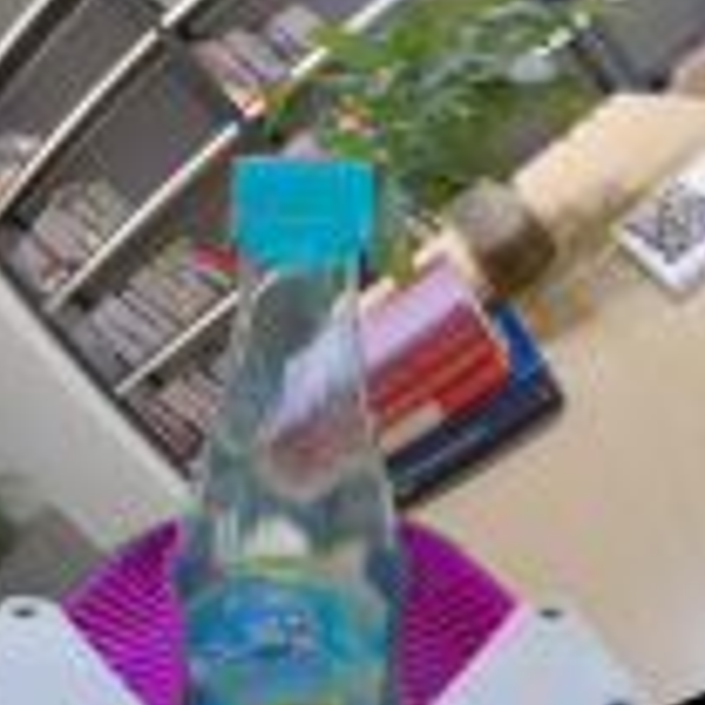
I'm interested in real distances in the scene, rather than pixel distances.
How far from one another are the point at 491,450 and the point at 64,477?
7.283 ft

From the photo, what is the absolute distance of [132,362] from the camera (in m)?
2.202

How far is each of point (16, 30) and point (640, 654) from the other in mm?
2236

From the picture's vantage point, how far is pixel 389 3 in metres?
1.597

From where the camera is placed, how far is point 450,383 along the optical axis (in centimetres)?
45.6

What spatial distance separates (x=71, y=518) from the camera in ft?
7.587

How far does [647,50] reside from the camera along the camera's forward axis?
70.87 inches

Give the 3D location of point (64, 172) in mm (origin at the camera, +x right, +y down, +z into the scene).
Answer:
(-1118, -687, 2041)

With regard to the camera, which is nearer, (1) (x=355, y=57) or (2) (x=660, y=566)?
(2) (x=660, y=566)

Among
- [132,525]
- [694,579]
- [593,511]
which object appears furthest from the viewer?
[132,525]

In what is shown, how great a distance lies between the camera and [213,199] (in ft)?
6.802

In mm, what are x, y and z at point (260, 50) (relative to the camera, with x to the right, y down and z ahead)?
(-276, -958, 1702)

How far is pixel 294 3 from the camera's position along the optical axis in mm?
1784

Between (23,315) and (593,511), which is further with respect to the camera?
(23,315)

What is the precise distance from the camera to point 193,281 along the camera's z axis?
80.42 inches

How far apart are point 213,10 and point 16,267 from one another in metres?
1.222

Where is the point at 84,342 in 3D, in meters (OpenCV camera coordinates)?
(-1.051, -0.023, 2.177)

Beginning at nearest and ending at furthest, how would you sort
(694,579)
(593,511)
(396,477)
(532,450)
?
(694,579), (593,511), (532,450), (396,477)

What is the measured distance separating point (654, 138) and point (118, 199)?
73.34 inches

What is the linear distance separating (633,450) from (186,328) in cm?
181.9

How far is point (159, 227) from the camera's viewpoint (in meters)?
2.123

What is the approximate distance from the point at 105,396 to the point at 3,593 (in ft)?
2.941

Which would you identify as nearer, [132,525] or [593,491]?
[593,491]
